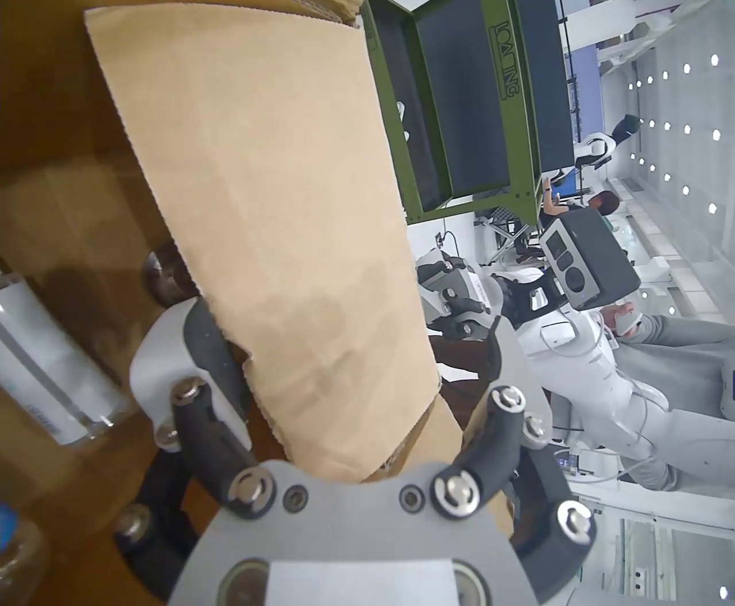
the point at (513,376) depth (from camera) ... 4 inches
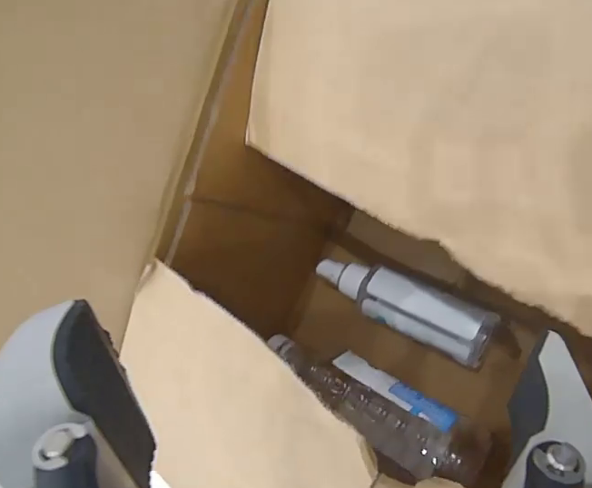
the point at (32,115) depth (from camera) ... 9 inches
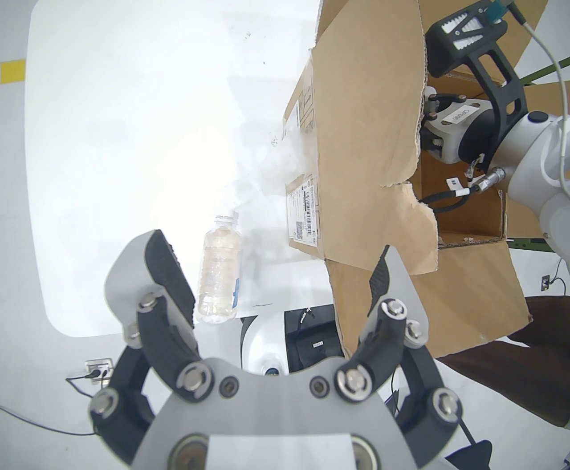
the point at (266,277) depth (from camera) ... 16 inches
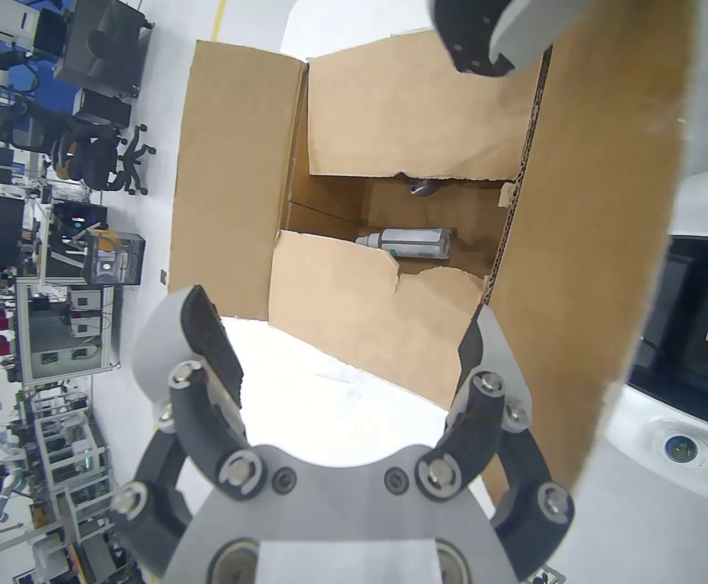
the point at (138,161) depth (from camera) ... 95 inches
